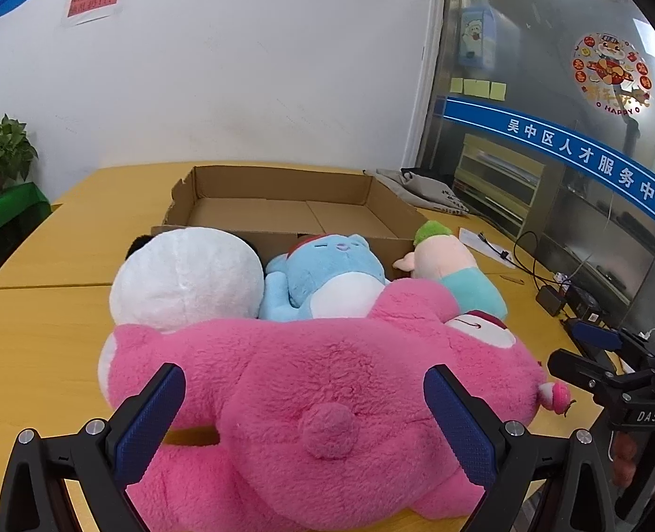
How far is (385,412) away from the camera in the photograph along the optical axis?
0.130 m

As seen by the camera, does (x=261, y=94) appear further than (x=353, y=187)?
Yes

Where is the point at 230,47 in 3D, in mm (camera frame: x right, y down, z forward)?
(-334, -814, 786)

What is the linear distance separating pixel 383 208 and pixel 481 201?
0.615 meters

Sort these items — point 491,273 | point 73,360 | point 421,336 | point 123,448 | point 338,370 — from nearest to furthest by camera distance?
1. point 123,448
2. point 338,370
3. point 421,336
4. point 73,360
5. point 491,273

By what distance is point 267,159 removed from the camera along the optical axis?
1.080 meters

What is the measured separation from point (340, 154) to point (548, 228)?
2.817 ft

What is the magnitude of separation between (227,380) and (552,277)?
0.925 meters

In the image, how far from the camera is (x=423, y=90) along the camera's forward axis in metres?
1.070

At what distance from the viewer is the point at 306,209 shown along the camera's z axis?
64.7 cm

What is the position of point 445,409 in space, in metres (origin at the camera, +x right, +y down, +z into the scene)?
(0.044, 0.052, 0.090)

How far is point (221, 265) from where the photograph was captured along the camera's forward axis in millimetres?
237

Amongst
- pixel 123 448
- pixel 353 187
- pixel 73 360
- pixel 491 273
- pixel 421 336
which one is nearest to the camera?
pixel 123 448

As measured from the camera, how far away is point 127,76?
70.4 cm

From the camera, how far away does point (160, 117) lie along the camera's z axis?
84.7cm

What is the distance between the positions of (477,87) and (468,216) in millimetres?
571

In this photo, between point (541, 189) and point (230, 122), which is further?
point (230, 122)

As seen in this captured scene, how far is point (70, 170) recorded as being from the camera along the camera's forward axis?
2.602ft

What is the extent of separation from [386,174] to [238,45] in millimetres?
759

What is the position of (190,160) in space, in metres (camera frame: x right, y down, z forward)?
(-0.528, -0.422, 0.983)

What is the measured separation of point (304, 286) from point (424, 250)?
167mm

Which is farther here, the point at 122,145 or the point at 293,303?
the point at 122,145

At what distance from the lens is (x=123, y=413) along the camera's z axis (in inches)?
2.54
